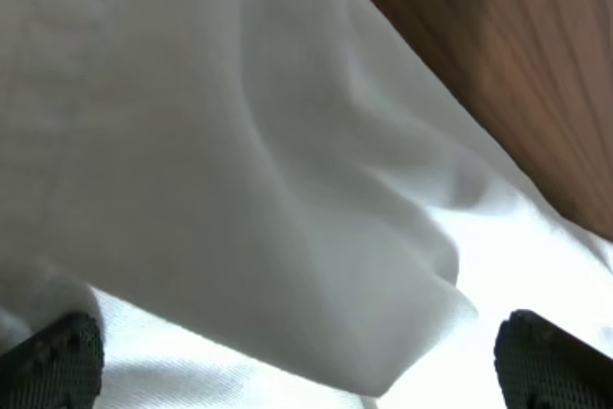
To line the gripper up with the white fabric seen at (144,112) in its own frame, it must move 42 millimeters up.
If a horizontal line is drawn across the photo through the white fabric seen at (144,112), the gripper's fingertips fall below it.
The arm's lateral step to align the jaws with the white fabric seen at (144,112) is 23 millimeters to the left.
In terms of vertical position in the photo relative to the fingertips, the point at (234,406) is further down.
